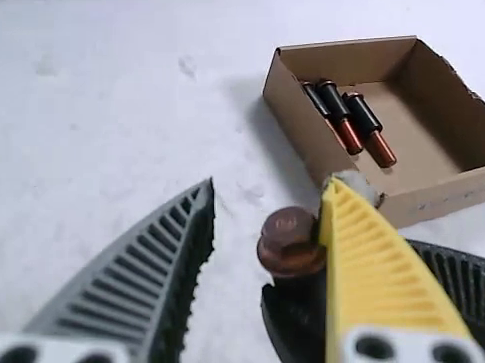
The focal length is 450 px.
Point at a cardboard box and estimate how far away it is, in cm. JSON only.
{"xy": [460, 157], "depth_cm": 37.7}
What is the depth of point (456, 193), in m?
0.309
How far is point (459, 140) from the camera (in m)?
0.387
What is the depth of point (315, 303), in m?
0.109
